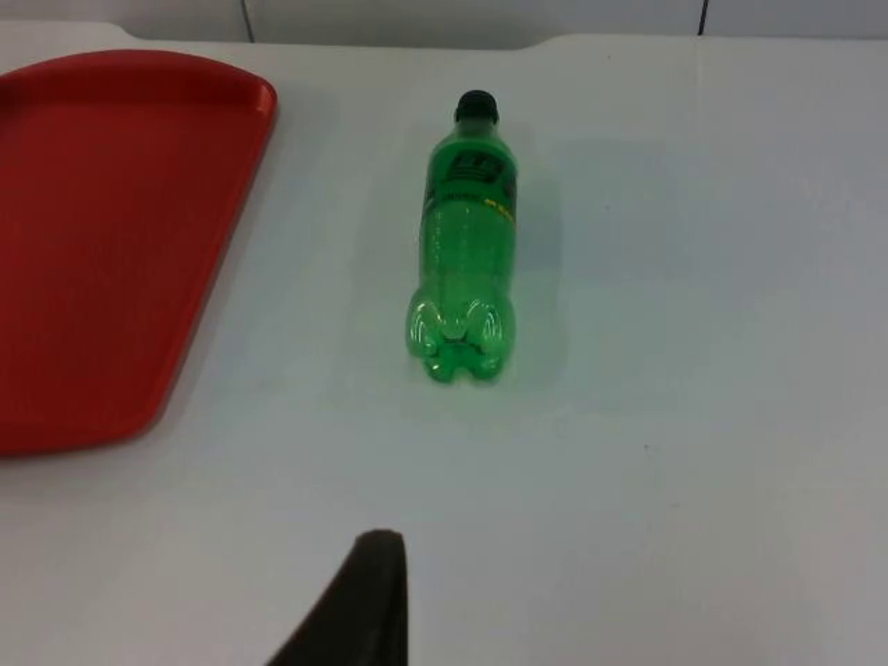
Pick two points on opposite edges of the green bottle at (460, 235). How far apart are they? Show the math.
Real size: about 5.5 cm
Edges: (420, 235), (513, 236)
Size in pixels = sqrt((513 - 420)^2 + (236 - 235)^2) = 93 px
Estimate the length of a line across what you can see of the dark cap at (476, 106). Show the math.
Real size: about 2.6 cm
Edges: (459, 105), (496, 108)
Size in pixels = sqrt((496 - 459)^2 + (108 - 105)^2) = 37 px
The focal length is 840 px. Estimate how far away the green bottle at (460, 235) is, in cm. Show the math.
Distance = focal length * real size / size in pixels = 840 * 5.5 / 93 = 49.7 cm
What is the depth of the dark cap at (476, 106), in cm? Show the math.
Distance = focal length * real size / size in pixels = 840 * 2.6 / 37 = 59.0 cm
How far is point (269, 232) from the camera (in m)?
0.584
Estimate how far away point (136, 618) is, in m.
0.408
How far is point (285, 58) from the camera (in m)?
0.728
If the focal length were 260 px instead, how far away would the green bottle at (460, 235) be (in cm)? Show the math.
Distance = focal length * real size / size in pixels = 260 * 5.5 / 93 = 15.4 cm
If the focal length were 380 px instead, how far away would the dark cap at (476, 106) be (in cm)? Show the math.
Distance = focal length * real size / size in pixels = 380 * 2.6 / 37 = 26.7 cm
